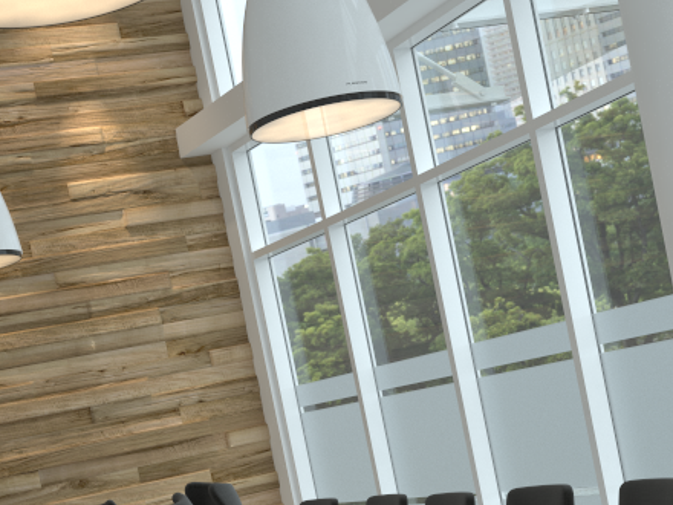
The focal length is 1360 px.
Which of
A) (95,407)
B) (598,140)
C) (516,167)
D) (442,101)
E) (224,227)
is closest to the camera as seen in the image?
(598,140)

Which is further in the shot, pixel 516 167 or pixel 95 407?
pixel 95 407

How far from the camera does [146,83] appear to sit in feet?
45.8

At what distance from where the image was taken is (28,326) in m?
13.1

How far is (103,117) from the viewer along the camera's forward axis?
13.7m

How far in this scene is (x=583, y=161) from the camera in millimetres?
9522

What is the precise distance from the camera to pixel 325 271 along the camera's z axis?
1290cm

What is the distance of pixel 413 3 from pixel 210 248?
4408mm

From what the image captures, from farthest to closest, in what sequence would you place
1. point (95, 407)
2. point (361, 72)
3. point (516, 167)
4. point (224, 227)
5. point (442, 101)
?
point (224, 227) > point (95, 407) > point (442, 101) > point (516, 167) > point (361, 72)

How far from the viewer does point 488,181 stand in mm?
10526

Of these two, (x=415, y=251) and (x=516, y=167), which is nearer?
(x=516, y=167)

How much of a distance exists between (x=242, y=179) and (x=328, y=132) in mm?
5891

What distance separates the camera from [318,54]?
7343mm

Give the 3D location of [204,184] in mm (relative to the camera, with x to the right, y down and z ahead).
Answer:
(-1348, -681, 14021)

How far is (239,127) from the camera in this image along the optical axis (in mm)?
13174

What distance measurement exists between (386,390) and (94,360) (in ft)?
9.93

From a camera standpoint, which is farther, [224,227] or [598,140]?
[224,227]

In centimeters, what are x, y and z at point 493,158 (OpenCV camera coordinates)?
(117, -69, 1044)

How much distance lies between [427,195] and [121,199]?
384 cm

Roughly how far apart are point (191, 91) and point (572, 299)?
589 cm

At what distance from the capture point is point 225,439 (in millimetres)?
13621

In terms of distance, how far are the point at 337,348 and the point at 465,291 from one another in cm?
224

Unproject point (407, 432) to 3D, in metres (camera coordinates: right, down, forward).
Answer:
(0.63, 1.58, 11.97)
